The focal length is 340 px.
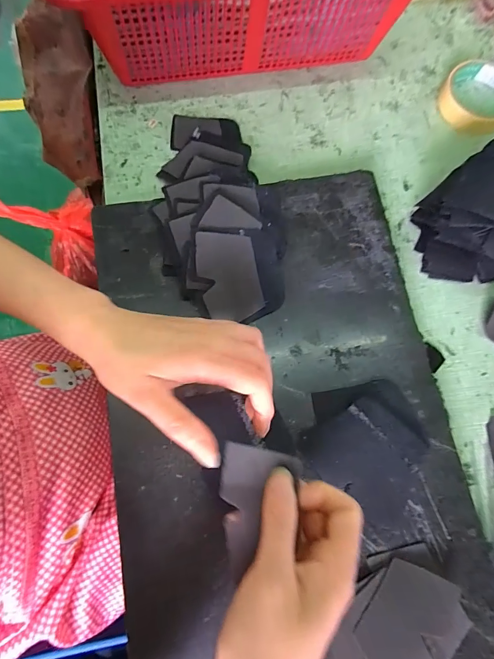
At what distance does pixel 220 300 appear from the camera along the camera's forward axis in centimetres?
30.1

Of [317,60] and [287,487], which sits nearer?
[287,487]

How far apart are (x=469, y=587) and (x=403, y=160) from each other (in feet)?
1.40

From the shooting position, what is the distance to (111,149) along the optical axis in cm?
38.1

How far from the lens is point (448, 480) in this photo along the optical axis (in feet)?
0.98

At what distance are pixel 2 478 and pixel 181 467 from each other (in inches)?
6.47

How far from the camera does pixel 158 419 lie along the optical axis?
0.20 meters

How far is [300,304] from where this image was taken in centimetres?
32.5

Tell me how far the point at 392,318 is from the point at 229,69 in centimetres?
34.9

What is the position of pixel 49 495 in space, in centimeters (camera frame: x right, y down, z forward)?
(-19.1, 16.0, 31.1)

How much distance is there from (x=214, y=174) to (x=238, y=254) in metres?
0.09

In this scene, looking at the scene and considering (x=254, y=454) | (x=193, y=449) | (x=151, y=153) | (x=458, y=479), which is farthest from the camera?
(x=151, y=153)

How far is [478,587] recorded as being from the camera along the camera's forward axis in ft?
0.91

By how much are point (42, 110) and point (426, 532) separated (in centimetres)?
60.2

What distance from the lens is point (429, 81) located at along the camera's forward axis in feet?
1.45

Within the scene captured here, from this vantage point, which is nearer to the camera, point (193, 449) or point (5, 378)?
point (193, 449)

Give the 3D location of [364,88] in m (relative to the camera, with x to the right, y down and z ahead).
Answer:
(0.146, -0.300, 0.432)

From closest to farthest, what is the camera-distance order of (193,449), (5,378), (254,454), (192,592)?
1. (193,449)
2. (254,454)
3. (192,592)
4. (5,378)

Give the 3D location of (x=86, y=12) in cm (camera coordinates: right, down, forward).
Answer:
(-14.0, -27.6, 28.9)

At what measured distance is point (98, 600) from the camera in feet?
1.13

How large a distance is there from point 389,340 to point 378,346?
0.01 m

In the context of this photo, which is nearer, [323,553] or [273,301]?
[323,553]

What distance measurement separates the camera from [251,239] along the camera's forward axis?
307mm
